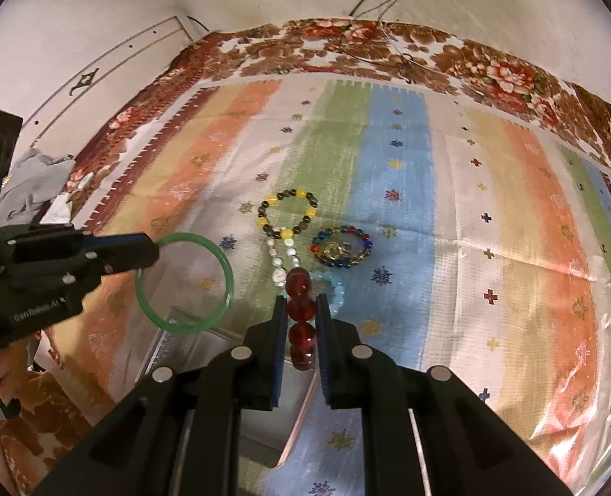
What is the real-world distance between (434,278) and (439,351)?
83mm

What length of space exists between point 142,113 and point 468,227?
839mm

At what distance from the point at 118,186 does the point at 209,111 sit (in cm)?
26.6

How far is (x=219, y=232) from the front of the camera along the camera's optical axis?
323 mm

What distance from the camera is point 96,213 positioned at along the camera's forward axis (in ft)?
1.25

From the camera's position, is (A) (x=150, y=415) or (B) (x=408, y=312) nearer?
(A) (x=150, y=415)

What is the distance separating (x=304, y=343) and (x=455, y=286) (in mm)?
215

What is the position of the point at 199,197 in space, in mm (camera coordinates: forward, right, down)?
(361, -161, -76)

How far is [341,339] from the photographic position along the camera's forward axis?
0.09 metres

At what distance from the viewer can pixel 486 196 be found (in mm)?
306

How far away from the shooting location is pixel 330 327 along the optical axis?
91mm

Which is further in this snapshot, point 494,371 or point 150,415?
point 494,371

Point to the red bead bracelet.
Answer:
(300, 310)

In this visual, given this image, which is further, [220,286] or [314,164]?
[314,164]

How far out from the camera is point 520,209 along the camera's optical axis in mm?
288

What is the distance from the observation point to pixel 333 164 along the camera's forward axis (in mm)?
363

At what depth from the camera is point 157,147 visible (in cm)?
46.3

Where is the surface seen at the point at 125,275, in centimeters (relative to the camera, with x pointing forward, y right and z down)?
(29.6, -25.3, 4.1)
